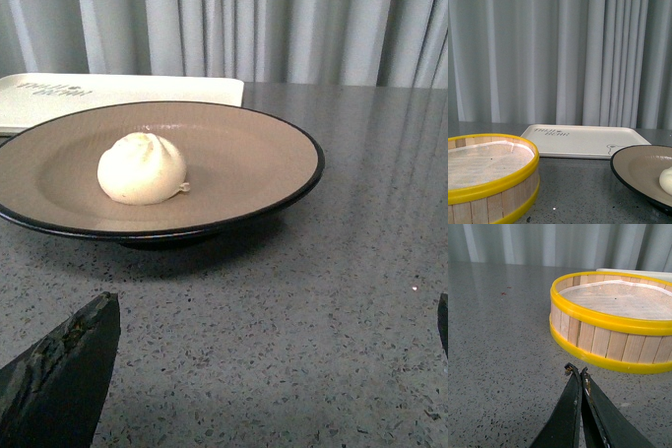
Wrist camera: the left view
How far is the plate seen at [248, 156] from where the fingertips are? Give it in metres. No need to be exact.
About 0.22 m straight-line.

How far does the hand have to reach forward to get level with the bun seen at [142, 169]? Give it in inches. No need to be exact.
6 in in the pointing direction.

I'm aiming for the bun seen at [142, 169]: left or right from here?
My answer: left.

